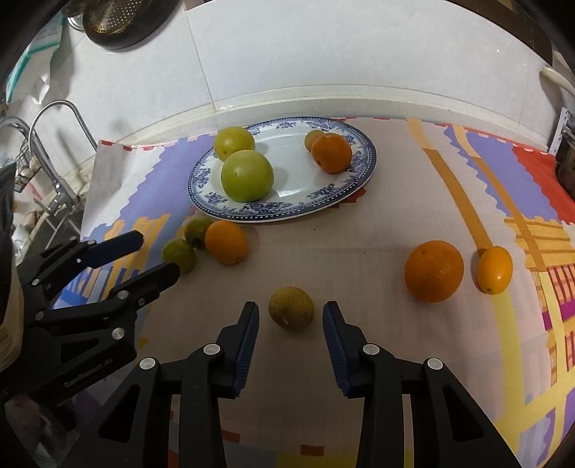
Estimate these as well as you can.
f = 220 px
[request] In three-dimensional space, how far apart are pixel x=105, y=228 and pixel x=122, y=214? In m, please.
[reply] ~0.036 m
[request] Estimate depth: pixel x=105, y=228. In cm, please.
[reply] ~24.3 cm
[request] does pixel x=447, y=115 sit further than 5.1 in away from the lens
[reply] yes
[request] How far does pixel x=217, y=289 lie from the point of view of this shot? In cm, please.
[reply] ~15.9 cm
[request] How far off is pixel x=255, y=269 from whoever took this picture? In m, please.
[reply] ~0.165 m
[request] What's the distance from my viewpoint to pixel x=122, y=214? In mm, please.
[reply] ~254 mm
